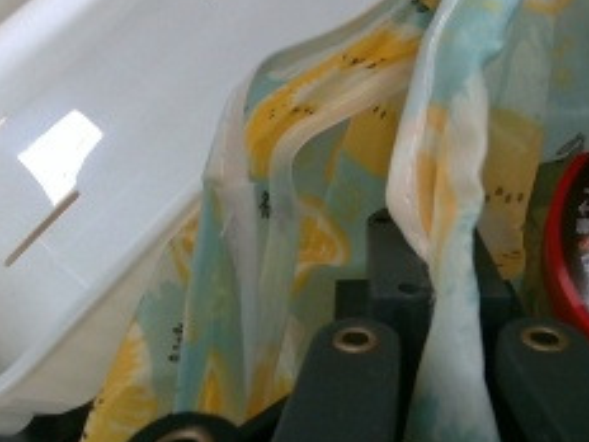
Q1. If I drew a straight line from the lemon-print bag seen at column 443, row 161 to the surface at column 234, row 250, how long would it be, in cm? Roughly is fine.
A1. 5

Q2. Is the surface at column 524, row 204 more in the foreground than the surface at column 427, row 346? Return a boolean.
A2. false

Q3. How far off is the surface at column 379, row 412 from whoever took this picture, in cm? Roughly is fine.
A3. 6

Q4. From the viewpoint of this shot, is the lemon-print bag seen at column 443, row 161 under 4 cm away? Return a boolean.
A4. false

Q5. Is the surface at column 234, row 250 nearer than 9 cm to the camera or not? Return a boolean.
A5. false

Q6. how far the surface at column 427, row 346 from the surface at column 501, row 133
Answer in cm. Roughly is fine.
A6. 4

